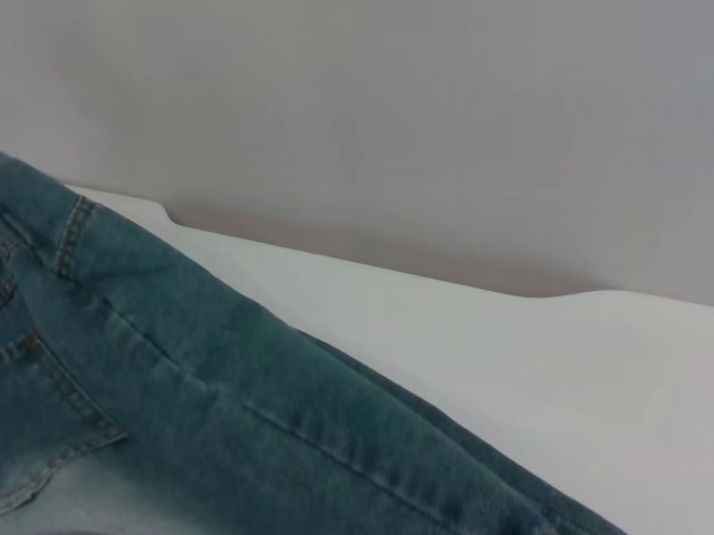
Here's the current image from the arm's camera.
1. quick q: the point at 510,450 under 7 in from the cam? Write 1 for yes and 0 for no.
0
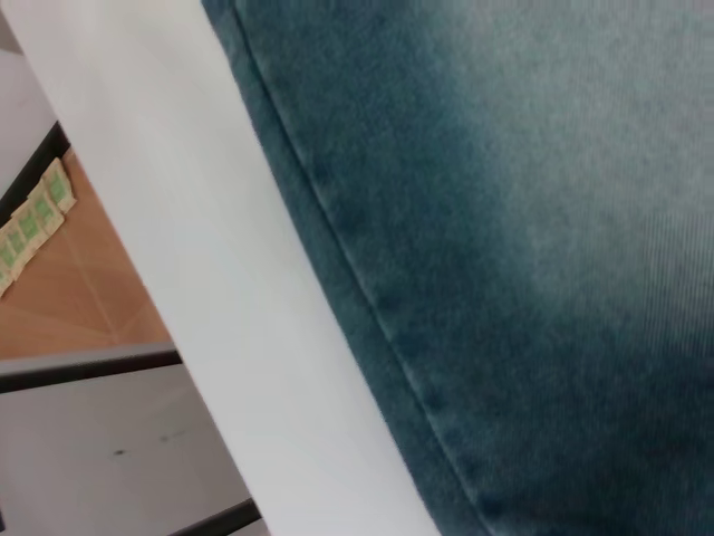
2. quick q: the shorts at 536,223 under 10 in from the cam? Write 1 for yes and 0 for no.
1
